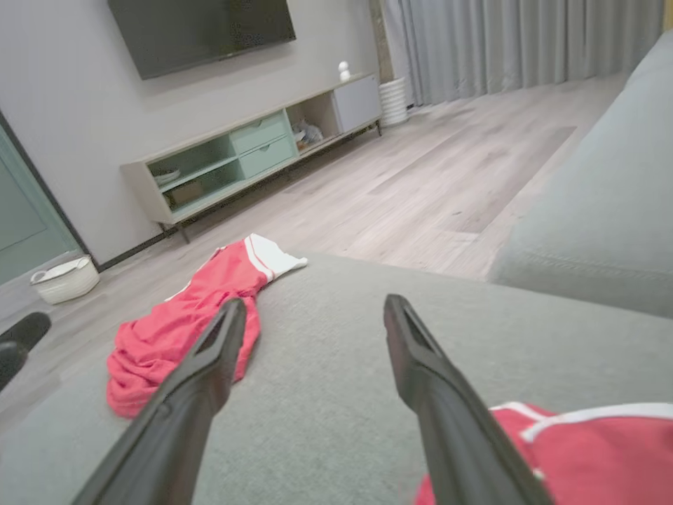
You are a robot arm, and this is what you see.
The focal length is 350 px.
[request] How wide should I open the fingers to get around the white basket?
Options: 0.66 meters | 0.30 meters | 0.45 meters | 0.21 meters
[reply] 0.21 meters
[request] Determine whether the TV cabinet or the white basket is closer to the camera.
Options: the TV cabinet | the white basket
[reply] the white basket
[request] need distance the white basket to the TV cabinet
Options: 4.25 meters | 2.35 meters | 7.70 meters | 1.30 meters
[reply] 1.30 meters
